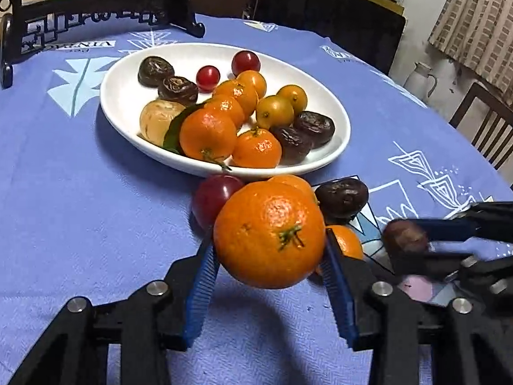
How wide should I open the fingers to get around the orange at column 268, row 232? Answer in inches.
The orange at column 268, row 232: about 1.7 inches.
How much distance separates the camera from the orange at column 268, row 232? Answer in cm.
I'd say 9.4 centimeters.
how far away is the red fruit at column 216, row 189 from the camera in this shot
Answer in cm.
It's 16.4 centimeters away.
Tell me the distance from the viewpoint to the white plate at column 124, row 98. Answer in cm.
That's 23.7 centimeters.
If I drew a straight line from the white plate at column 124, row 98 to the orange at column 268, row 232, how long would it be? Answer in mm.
Looks like 221 millimeters.
